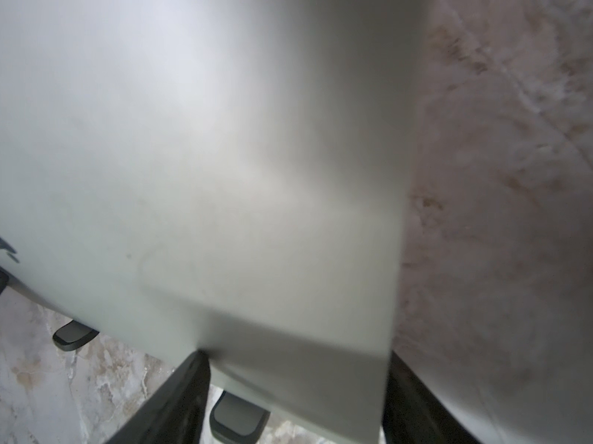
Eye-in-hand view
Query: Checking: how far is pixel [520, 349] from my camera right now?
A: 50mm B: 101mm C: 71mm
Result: B
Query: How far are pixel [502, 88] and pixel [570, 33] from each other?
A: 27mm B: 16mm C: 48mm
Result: A
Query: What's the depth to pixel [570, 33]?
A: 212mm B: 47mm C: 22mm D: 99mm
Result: D
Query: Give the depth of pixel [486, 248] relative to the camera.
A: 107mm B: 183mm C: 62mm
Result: A
